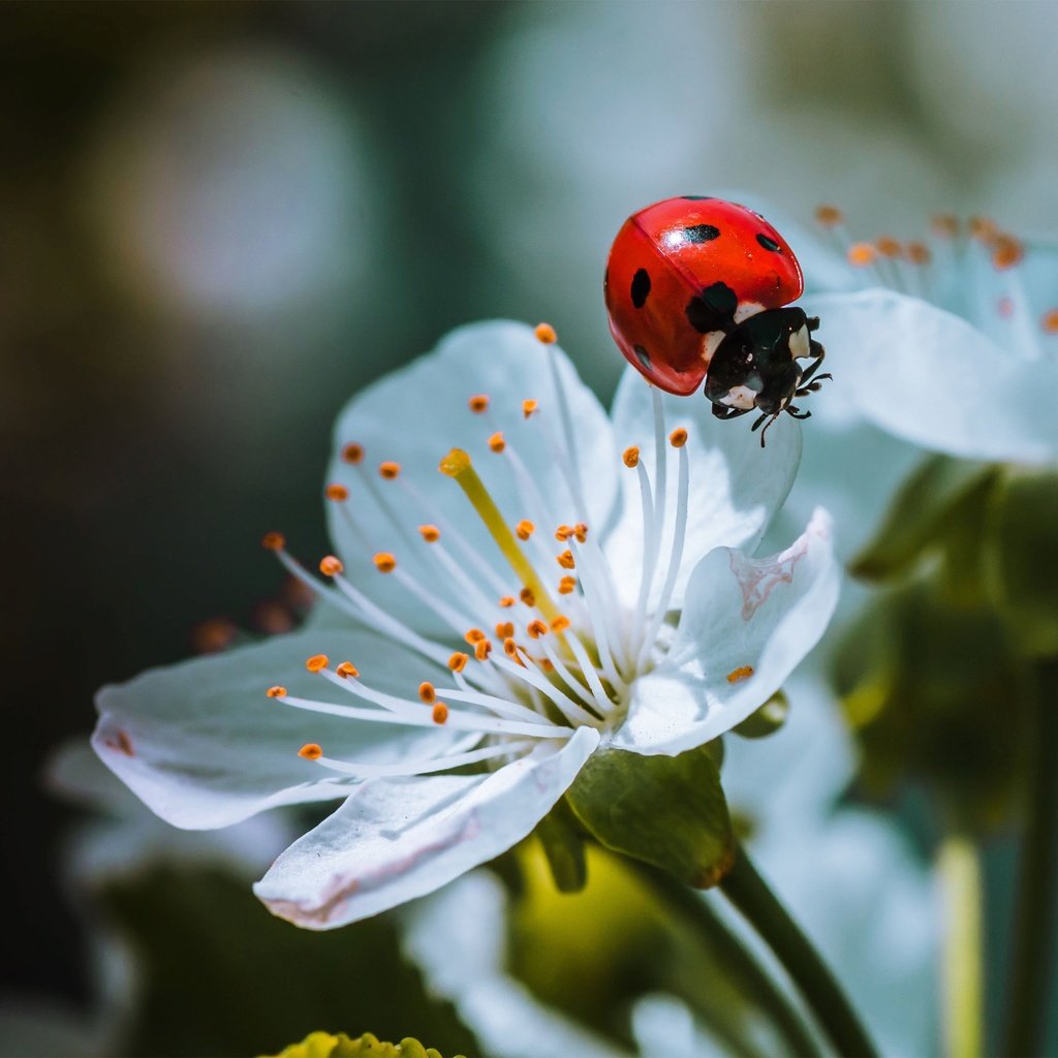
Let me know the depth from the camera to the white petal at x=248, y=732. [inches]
That's 2.7 inches.
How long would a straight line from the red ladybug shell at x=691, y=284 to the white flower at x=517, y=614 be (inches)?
They're about 0.4 inches apart.
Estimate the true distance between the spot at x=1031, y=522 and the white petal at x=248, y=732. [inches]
Straight line: 1.0 inches.
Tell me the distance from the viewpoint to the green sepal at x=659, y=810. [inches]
Maybe 2.4 inches.
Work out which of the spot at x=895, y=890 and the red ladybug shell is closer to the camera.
The red ladybug shell, I think.
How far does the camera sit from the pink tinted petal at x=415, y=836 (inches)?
Estimated at 2.3 inches.
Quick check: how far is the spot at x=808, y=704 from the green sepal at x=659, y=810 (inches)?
About 0.9 inches, straight-line.
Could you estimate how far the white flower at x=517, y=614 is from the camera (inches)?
I'd say 2.8 inches.
